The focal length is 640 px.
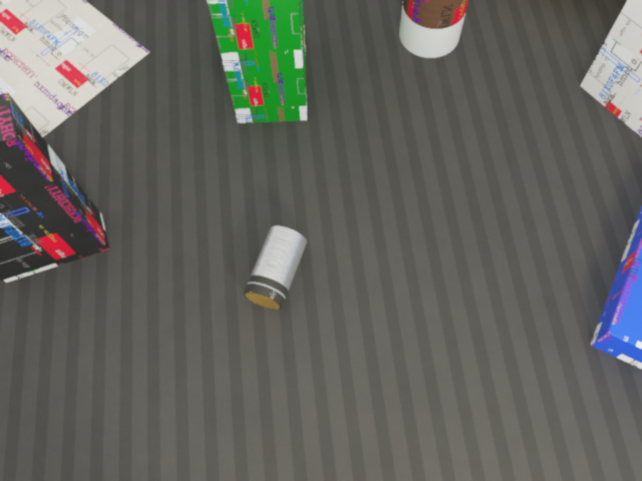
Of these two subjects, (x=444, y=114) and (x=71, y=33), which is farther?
(x=71, y=33)

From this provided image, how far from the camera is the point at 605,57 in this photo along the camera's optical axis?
22.32 inches

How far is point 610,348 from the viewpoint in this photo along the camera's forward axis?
19.65 inches

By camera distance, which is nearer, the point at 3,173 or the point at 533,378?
the point at 3,173

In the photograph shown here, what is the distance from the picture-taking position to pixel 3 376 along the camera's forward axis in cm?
51.4

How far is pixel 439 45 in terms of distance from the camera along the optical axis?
0.62 metres

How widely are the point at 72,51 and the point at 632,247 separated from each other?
0.55 m

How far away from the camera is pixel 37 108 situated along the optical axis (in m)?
0.62

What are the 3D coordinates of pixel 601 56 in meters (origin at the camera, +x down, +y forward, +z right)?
(-0.163, 0.570, 0.249)

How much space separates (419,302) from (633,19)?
0.29 m

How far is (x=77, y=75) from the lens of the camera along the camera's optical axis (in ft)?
2.08

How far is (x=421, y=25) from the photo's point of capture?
59.6 cm

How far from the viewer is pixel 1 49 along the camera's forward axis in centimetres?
64.9

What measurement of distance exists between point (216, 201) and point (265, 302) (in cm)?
11.2

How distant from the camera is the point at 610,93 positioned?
58.8 centimetres

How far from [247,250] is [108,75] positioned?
9.36 inches

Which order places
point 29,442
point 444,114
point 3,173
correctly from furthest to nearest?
point 444,114, point 29,442, point 3,173

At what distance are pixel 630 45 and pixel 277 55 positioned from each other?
29.5 centimetres

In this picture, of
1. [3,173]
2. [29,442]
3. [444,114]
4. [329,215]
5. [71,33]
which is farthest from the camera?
[71,33]

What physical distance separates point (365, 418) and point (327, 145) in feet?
0.81

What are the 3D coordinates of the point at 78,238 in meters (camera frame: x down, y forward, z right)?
(-0.001, 0.524, -0.198)

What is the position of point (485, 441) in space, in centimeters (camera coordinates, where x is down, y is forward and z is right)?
(15.2, 48.5, 12.4)

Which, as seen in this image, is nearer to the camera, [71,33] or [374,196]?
[374,196]
